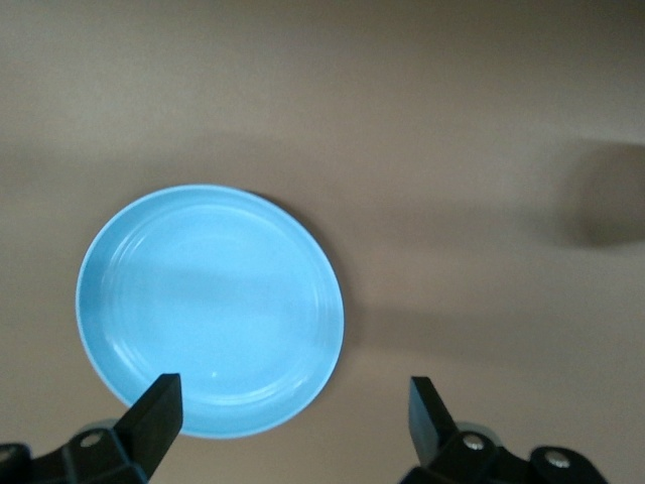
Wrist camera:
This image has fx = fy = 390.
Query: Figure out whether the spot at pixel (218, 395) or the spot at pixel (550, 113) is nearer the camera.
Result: spot at pixel (550, 113)
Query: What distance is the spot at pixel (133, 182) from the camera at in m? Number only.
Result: 0.291
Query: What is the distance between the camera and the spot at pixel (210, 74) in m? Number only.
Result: 0.274
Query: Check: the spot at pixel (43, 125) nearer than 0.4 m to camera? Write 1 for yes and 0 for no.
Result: 1
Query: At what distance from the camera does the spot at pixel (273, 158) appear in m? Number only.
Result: 0.285
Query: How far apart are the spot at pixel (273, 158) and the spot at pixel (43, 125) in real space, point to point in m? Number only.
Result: 0.171
